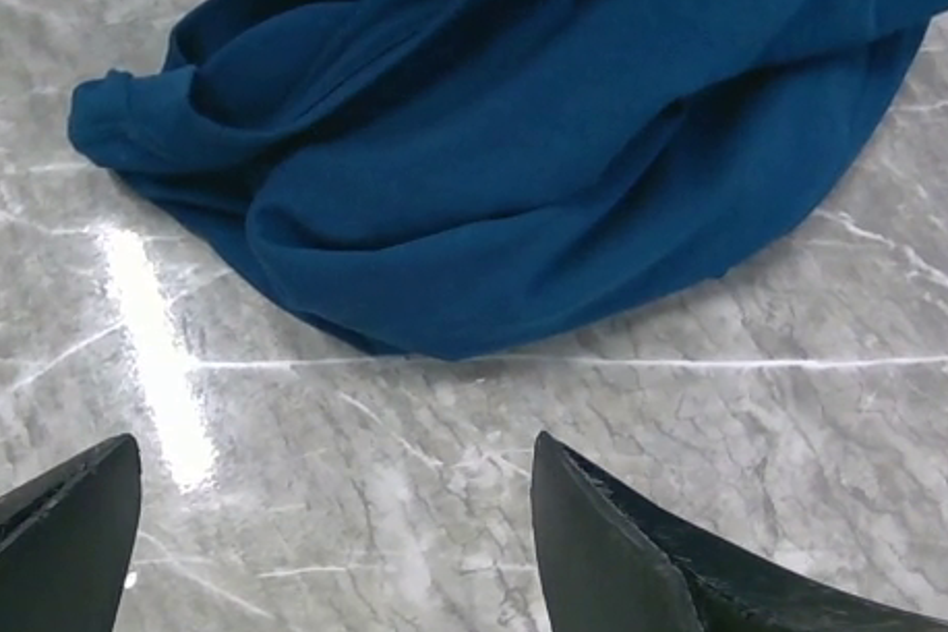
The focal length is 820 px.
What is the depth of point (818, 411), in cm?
28.5
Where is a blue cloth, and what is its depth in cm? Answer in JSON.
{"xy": [479, 125], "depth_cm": 24.4}
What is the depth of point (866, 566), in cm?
27.2
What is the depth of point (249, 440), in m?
0.302
